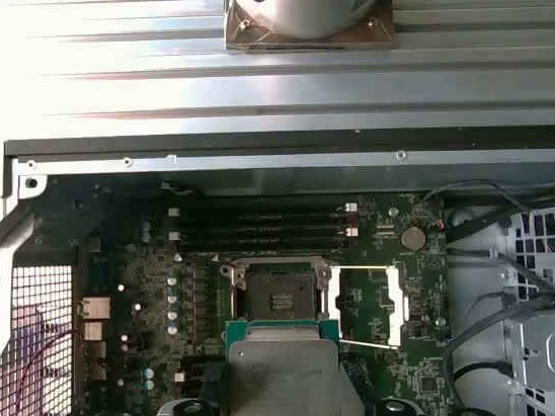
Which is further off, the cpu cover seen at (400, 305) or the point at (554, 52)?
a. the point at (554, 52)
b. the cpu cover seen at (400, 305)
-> a.
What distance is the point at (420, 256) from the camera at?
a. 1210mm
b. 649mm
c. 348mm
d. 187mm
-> c.
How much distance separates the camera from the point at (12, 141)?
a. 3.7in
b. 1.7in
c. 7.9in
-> c.
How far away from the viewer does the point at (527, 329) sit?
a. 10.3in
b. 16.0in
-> a.
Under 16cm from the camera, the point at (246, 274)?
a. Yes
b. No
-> b.
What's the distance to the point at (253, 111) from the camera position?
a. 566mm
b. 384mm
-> b.
